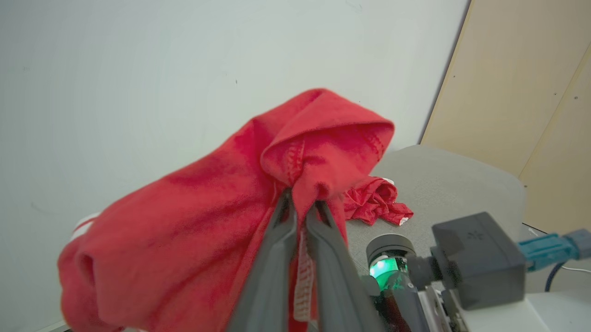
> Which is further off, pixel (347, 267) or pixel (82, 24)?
pixel (82, 24)
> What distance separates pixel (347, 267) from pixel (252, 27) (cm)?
61.2
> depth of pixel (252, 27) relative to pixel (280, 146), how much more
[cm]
43.3
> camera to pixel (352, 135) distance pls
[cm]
10.4
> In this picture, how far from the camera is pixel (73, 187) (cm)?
41.8
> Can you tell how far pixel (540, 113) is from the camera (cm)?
104.0
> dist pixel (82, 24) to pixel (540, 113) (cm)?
170.6
